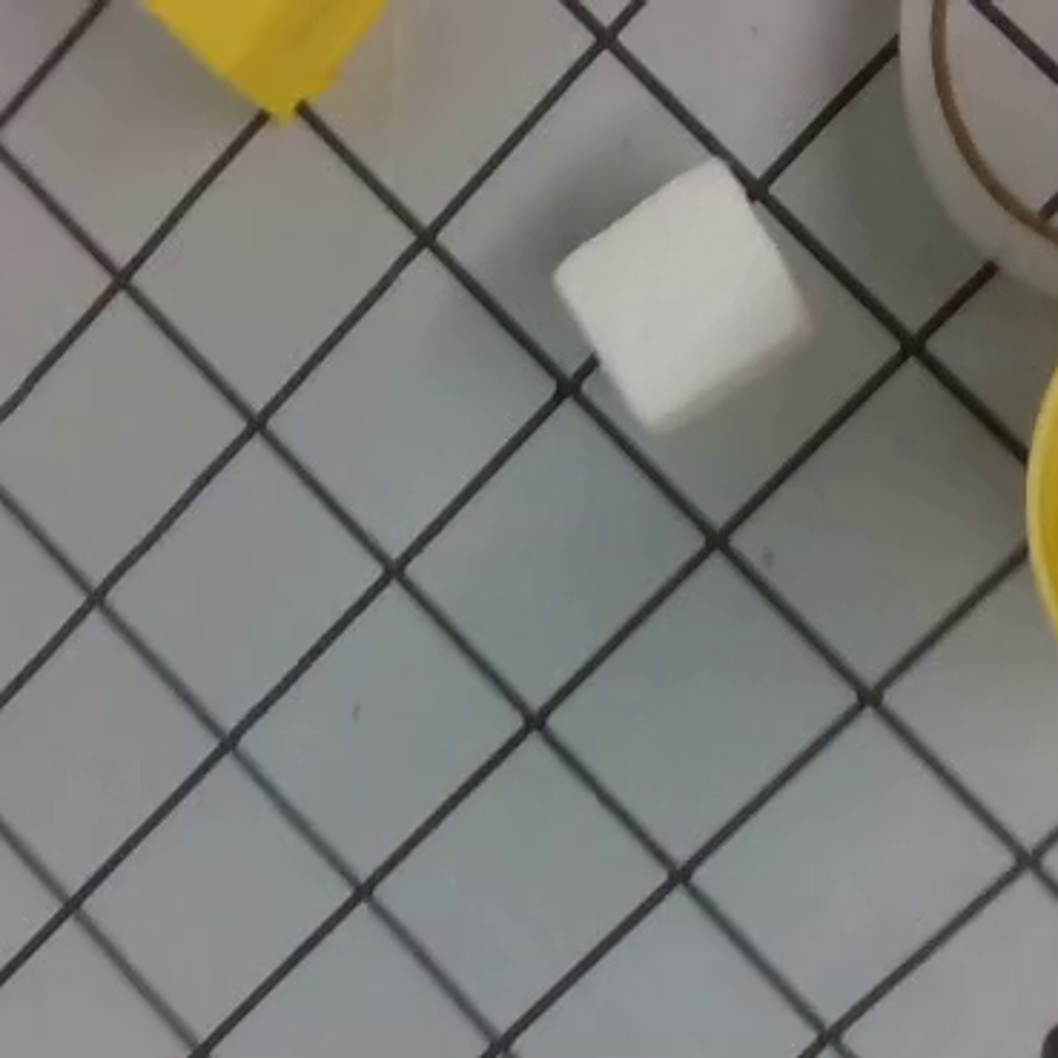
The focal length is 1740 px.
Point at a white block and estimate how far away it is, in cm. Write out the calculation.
Location: (686, 302)
Opposite edges: (598, 353), (772, 242)
Size in pixels = √((772 − 598)² + (353 − 242)²) = 206 px
Physical size ≈ 3.4 cm
Depth = focal length × physical size ÷ size in pixels = 1740 × 3.4 ÷ 206 = 28.7 cm
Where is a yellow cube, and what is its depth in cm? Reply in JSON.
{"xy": [279, 50], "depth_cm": 31.7}
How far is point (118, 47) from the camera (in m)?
0.352
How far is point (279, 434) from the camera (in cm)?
34.5
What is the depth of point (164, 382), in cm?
35.0
